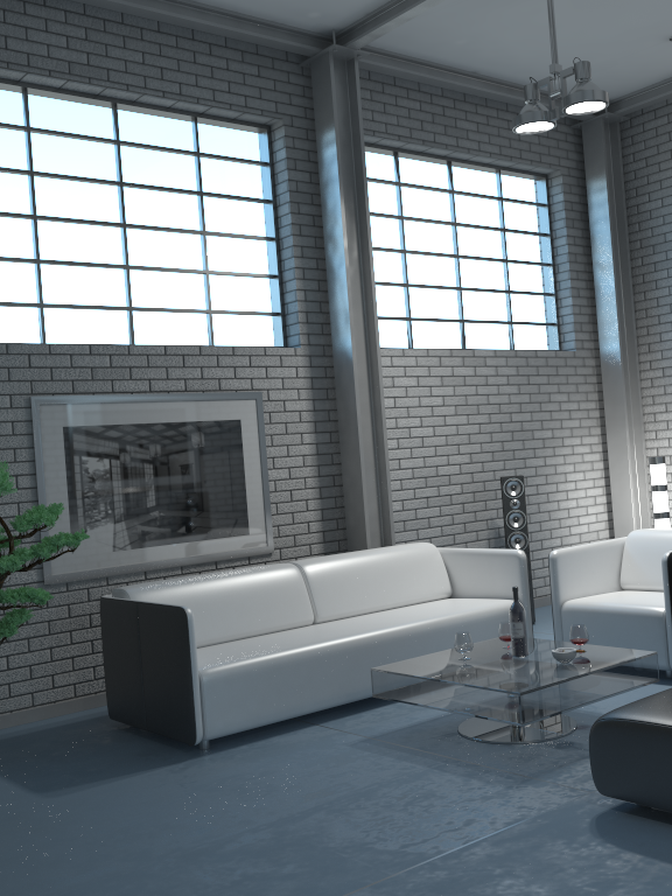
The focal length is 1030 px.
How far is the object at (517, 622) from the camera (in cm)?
469.3
